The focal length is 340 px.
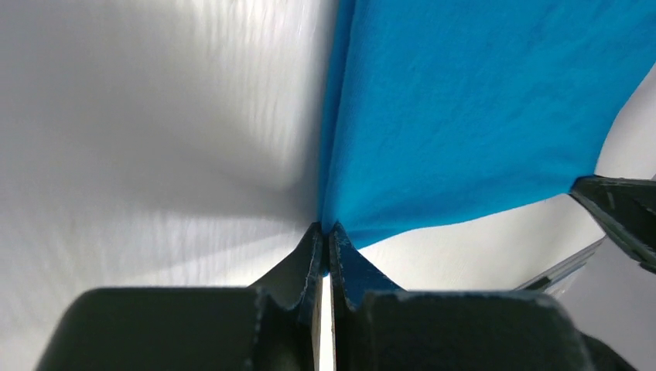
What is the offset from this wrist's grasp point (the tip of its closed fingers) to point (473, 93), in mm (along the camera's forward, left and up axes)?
(8, -71, 65)

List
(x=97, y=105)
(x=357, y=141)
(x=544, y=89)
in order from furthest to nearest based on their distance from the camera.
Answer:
(x=544, y=89)
(x=357, y=141)
(x=97, y=105)

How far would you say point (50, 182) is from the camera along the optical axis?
9.3 cm

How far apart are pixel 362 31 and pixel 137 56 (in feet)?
0.22

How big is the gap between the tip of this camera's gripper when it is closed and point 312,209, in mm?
12

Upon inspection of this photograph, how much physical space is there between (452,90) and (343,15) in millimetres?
66

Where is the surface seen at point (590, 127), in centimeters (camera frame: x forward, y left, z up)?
(25.3, -20.5, 5.0)

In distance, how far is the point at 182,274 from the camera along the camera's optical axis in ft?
0.45

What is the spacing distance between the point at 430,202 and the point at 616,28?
0.16 m

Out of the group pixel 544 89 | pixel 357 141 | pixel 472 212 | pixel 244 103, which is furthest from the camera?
pixel 472 212

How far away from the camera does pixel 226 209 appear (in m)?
0.13

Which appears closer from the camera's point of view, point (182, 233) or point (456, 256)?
point (182, 233)

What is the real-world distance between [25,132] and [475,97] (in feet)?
0.56

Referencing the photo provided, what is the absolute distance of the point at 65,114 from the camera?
86 mm

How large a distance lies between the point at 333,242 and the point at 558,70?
0.17 metres

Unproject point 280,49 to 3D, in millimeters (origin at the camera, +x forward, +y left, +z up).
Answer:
(105, 15, 45)

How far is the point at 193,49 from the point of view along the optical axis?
3.63 inches

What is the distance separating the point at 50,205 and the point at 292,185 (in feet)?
0.26

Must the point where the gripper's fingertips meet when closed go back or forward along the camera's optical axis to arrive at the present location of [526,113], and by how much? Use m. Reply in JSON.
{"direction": "forward", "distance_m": 0.043}

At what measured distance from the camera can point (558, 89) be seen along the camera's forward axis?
0.20 meters

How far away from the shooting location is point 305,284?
0.08 meters

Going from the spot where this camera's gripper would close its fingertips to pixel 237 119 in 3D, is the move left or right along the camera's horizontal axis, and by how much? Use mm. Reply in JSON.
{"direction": "left", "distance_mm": 29}

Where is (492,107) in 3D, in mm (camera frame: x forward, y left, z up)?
(171, -85, 44)

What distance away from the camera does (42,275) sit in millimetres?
107

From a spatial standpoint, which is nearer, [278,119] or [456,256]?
[278,119]

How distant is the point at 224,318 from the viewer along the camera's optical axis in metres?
0.03

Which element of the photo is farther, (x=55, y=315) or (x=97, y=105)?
(x=55, y=315)
